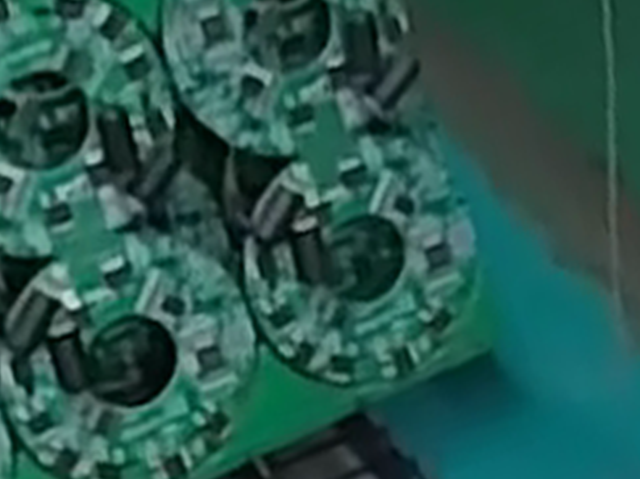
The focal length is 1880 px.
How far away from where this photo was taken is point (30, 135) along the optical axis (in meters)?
0.501

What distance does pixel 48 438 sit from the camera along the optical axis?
0.495 meters

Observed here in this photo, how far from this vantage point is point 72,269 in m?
0.493

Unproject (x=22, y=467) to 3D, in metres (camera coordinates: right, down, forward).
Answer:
(-0.078, 0.060, 0.494)

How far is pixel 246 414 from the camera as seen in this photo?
513 mm

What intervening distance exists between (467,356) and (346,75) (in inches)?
3.55

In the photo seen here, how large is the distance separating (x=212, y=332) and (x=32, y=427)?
2.09 inches

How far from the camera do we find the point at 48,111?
0.500 meters

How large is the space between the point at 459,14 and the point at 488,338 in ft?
0.898

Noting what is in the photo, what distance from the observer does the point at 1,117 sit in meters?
0.492

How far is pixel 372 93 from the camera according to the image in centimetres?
51.5

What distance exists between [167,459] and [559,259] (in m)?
0.170

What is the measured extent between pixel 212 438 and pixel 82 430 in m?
0.036

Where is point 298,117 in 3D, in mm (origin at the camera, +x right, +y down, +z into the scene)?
(-6, -33, 509)

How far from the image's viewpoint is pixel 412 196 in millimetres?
524

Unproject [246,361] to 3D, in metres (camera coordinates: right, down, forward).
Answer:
(-0.020, 0.033, 0.511)

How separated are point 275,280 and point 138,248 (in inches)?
1.53

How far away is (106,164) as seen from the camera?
485mm
